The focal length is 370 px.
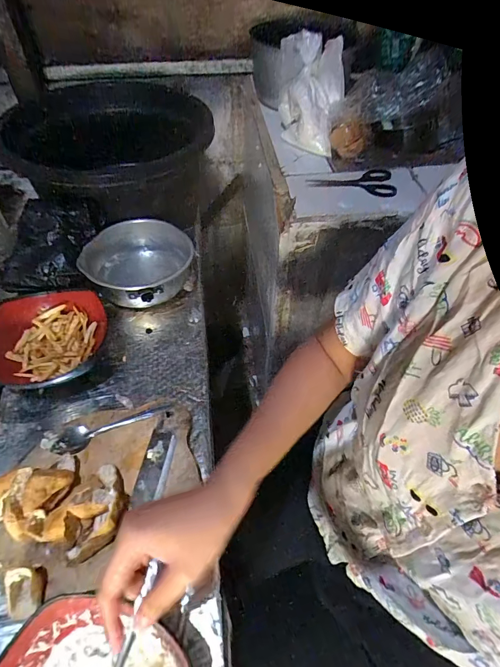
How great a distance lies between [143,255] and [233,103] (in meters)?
0.606

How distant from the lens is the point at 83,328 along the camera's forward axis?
0.607 meters

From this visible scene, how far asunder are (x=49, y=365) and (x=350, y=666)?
0.562 m

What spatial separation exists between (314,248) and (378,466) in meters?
0.418

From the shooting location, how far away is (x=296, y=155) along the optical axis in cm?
72.1

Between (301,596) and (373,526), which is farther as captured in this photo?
(301,596)

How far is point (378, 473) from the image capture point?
0.312 metres

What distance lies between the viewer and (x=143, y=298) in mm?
621

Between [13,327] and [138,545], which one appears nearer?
[138,545]

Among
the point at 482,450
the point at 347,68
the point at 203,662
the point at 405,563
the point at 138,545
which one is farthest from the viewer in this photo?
the point at 347,68

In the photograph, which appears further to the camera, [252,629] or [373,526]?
[252,629]

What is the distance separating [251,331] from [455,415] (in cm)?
116.0

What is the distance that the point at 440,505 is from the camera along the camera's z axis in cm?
27.1

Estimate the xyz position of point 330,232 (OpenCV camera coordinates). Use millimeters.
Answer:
(134, -168, 614)

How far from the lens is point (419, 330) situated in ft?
0.918

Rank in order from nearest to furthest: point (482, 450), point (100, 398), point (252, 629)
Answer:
point (482, 450)
point (252, 629)
point (100, 398)

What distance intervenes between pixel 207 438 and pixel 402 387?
322 millimetres

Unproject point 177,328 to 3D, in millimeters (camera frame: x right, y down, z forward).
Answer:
(-129, -8, 656)

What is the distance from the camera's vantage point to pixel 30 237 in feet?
2.131

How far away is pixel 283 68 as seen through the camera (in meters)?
0.725

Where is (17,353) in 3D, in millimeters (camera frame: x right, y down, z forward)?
(-368, 32, 582)

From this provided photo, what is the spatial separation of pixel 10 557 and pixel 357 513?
394mm

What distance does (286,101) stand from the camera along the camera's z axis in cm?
74.4
